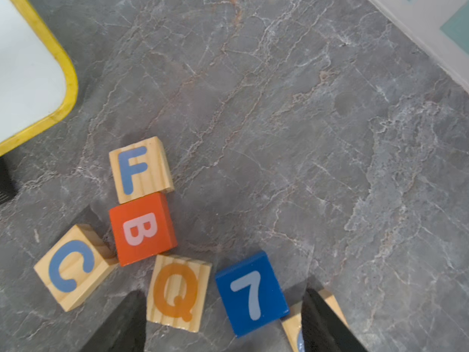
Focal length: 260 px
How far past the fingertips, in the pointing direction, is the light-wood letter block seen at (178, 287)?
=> Approximately 28 millimeters.
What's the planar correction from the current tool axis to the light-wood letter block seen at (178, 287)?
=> 24 millimeters to the left, 23 millimeters down.
